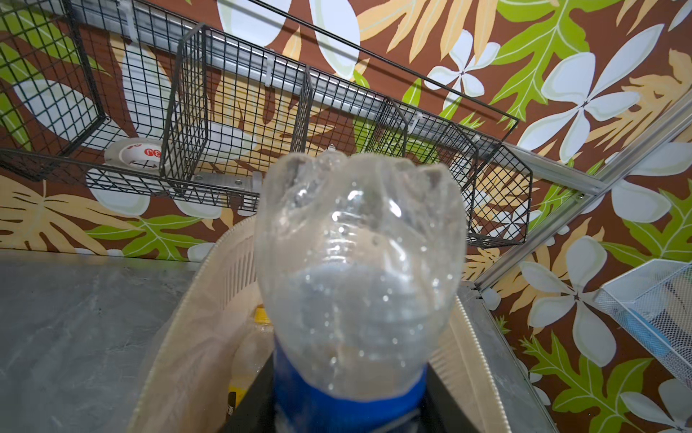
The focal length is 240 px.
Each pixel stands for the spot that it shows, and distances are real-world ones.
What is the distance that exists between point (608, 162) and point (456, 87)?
18.16 inches

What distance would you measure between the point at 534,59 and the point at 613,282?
1.277 feet

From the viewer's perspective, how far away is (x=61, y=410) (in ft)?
0.992

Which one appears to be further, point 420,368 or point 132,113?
point 132,113

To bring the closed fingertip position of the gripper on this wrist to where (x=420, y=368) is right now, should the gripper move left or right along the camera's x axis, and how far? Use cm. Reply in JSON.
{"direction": "right", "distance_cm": 2.1}

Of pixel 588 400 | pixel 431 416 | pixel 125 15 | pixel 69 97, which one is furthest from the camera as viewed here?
pixel 588 400

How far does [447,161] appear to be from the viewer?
1.495ft

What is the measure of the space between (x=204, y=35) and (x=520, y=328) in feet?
3.019

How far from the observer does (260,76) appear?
28.0 centimetres

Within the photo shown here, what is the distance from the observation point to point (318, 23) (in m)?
0.283

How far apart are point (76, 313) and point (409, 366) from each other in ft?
1.770

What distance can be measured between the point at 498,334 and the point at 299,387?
31.30 inches

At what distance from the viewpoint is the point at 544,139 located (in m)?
0.461

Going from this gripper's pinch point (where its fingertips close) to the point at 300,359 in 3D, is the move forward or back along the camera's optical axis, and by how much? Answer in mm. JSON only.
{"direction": "back", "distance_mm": 34}

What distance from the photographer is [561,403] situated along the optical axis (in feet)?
1.924

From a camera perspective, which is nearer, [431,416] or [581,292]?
[431,416]

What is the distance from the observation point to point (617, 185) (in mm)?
547

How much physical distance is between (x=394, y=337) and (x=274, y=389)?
0.126ft

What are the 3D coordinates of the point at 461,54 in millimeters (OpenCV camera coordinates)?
(162, -206, 334)

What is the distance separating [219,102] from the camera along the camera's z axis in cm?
32.2

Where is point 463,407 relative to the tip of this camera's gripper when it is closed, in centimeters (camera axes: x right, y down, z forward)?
(10.7, 11.2, 12.2)

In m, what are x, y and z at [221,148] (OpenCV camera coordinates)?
(-0.187, -0.092, 0.368)

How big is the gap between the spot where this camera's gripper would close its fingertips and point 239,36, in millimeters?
326

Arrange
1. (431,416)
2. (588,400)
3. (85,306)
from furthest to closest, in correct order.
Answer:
(588,400) > (85,306) > (431,416)

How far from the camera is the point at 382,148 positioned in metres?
0.404

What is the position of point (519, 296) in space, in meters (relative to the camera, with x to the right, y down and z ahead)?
(0.512, 0.225, 0.707)
